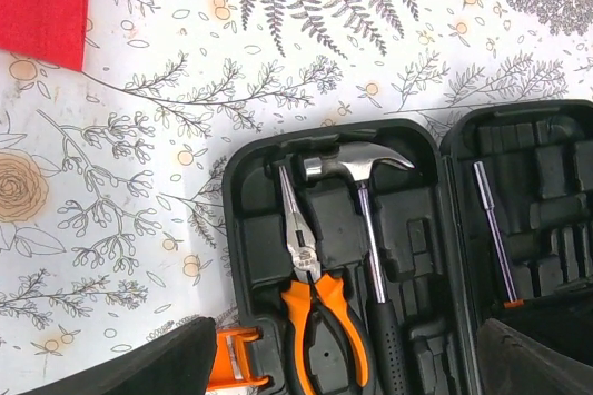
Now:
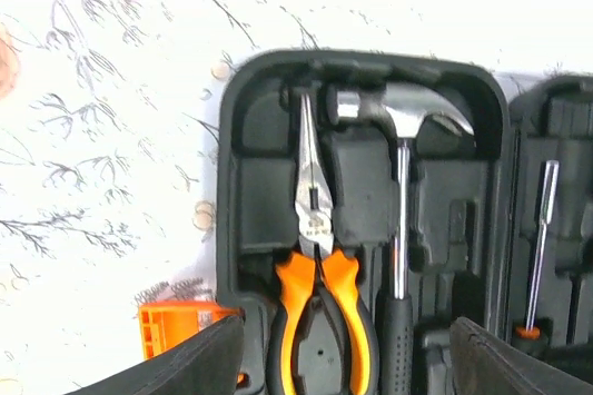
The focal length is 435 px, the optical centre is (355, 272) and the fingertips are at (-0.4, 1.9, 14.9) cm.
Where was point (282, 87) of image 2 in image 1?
[264, 163]
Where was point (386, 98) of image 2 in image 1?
[340, 156]
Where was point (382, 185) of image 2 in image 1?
[349, 219]
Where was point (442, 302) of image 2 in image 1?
[422, 301]
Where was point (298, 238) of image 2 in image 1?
[293, 269]
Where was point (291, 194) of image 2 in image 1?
[282, 238]
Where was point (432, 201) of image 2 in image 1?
[392, 224]
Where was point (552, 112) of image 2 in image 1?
[482, 137]
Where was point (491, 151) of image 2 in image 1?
[432, 178]
